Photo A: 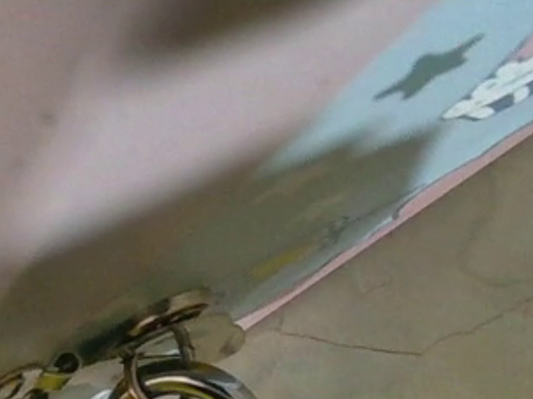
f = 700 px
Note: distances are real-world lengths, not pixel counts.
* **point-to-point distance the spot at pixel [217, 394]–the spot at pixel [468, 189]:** 2 inches.
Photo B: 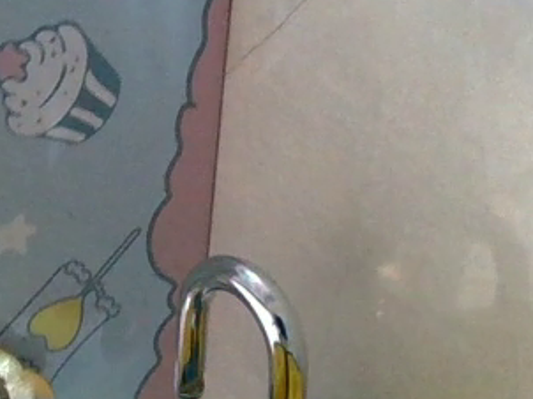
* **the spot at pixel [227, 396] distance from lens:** 5 inches.
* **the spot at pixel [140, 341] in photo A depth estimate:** 3 inches.
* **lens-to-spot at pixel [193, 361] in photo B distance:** 4 inches.
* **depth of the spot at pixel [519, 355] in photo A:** 4 inches.
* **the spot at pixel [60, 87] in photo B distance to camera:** 4 inches.
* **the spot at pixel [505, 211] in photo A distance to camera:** 4 inches.
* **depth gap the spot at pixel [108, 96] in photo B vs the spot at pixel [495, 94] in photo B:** 1 inch.
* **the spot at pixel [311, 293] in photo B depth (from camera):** 4 inches.
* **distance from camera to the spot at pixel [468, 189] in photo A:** 4 inches.
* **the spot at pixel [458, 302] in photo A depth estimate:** 4 inches.
